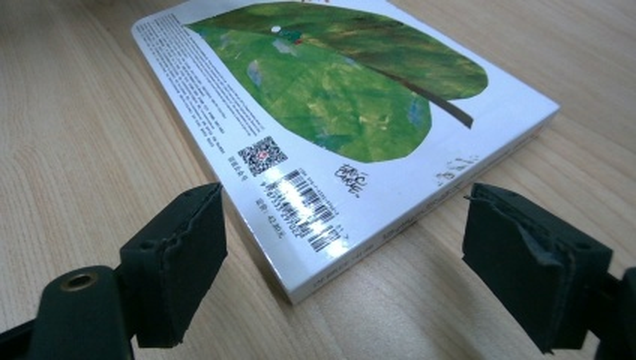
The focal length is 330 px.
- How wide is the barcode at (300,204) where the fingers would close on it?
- Approximately 1.5 cm.
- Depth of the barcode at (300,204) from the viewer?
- That's 11.2 cm.
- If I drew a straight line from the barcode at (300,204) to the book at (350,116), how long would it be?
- I'd say 4.4 cm.
